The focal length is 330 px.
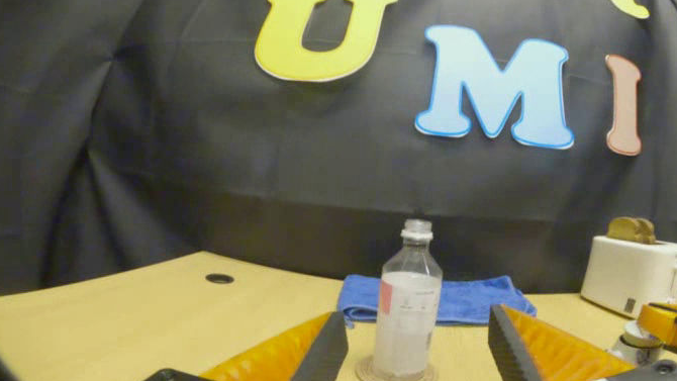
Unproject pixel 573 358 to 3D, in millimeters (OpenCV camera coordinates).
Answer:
(75, 69, 74)

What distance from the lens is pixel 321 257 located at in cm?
69.7

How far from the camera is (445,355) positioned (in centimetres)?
34.9

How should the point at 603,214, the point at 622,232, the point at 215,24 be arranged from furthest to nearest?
the point at 215,24
the point at 603,214
the point at 622,232

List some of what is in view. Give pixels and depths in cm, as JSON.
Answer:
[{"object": "white toaster", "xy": [633, 274], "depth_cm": 38.9}, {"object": "small pale teapot", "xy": [633, 345], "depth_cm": 18.7}, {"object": "round coaster", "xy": [394, 379], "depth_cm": 29.1}, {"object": "folded blue towel", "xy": [458, 298], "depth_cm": 52.9}]

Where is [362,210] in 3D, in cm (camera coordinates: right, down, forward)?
(4.9, 4.9, 68.0)

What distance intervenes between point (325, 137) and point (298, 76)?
18.2 centimetres

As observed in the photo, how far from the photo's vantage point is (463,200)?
25.41 inches

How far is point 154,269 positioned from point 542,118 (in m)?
0.934

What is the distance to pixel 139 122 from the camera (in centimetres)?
77.3

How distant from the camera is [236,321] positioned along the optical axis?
1.399ft

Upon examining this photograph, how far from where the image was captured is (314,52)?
27.51 inches

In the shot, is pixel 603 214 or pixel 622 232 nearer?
pixel 622 232

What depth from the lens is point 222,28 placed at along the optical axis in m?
0.738

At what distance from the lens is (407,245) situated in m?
0.309

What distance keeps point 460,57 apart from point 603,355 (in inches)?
28.92

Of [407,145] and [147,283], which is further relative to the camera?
[407,145]

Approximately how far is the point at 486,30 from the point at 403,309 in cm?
73.3
